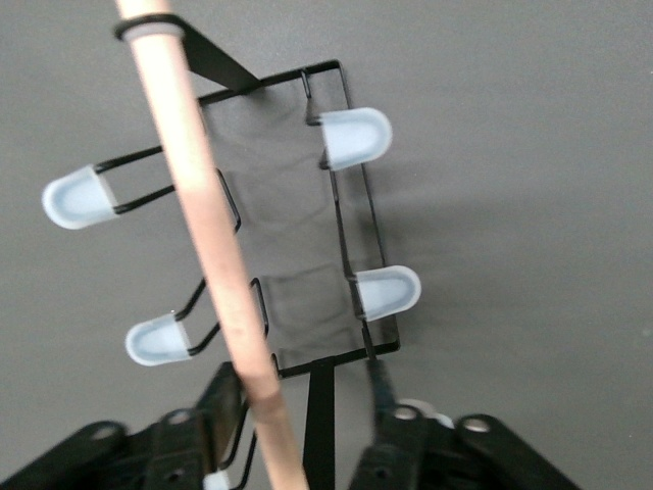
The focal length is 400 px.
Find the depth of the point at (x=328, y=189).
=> 0.297 meters.
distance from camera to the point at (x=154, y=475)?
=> Close to 0.084 meters.
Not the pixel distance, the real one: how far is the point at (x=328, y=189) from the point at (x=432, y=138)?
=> Looks like 0.084 meters.
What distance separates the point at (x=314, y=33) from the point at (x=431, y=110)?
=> 0.097 meters
